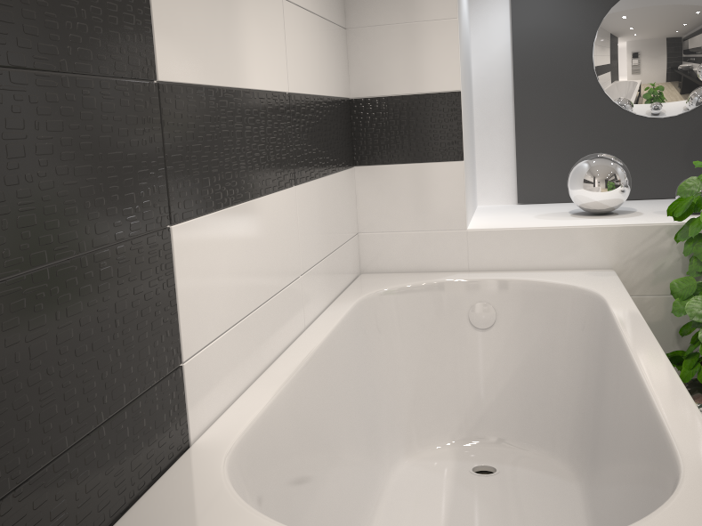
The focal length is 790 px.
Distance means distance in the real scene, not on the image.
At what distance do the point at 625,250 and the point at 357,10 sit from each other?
4.67ft

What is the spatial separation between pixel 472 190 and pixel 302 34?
1.37 meters

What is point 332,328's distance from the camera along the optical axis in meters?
2.47

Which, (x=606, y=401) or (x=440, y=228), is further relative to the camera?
(x=440, y=228)

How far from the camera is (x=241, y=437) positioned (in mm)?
1656

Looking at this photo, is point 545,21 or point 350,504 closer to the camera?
point 350,504

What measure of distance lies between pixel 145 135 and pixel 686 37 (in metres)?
3.01

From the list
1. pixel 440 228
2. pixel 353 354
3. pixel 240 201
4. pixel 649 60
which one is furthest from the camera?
pixel 649 60

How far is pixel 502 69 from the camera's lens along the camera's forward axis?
3877 mm

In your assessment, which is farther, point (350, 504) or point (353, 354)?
point (353, 354)

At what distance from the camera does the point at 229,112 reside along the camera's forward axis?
1865 mm

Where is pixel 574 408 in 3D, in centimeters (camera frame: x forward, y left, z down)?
(287, -80, 52)

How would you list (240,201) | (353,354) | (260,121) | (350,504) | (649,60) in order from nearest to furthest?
(240,201) → (260,121) → (350,504) → (353,354) → (649,60)

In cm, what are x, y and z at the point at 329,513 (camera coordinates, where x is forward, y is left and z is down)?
(218, 6, 68)

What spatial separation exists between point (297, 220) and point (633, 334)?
102 centimetres

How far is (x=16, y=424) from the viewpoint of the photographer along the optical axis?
3.49 feet

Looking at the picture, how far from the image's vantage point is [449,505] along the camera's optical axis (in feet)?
8.66

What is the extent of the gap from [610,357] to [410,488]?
851mm

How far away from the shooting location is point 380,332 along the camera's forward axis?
297 cm

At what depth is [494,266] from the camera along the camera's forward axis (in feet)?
10.6

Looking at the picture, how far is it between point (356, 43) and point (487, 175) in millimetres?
1152

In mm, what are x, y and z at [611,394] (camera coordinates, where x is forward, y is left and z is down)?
(2323, -753, 379)

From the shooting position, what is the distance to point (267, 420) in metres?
1.81
